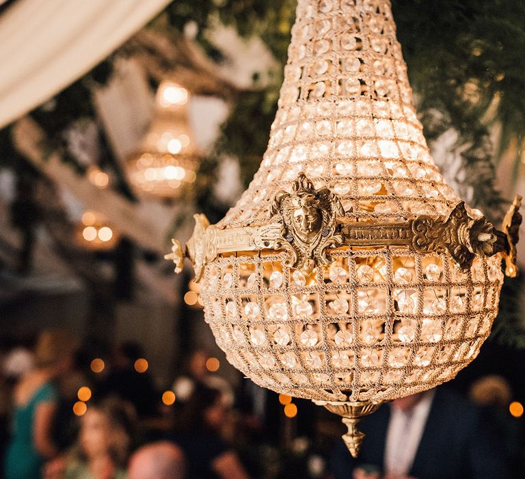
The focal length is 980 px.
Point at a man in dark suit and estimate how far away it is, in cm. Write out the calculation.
Position in the image: (425, 442)
Opposite edges: (336, 447), (500, 438)
Size in pixels = sqrt((500 - 336)^2 + (447 - 438)^2) = 164 px
Physical size ≈ 56.9 cm
Depth = focal length * physical size / size in pixels = 980 * 56.9 / 164 = 340.0 cm
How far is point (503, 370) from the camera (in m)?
4.24
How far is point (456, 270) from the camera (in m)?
2.25
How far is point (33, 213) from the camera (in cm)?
656.1
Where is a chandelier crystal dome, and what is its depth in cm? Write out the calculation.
Position in the image: (166, 147)
Opposite edges: (158, 196), (177, 84)
Size in pixels = sqrt((177 - 158)^2 + (196 - 84)^2) = 114 px
Physical size ≈ 56.3 cm
Depth = focal length * physical size / size in pixels = 980 * 56.3 / 114 = 484.0 cm
